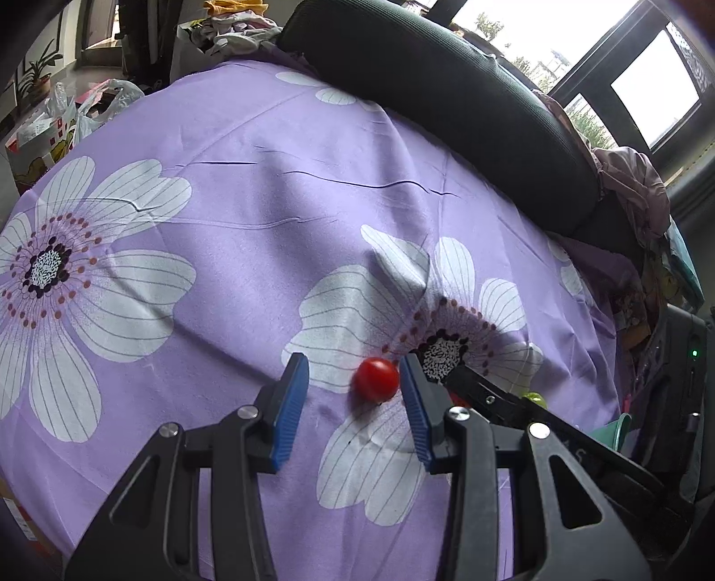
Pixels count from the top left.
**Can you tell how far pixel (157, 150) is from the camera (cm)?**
17.3

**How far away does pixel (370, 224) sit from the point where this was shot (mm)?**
228

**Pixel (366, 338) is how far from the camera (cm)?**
17.9

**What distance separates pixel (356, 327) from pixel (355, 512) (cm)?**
11.8

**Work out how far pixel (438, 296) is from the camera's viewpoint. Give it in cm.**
19.5

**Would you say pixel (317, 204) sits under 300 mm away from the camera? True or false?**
True

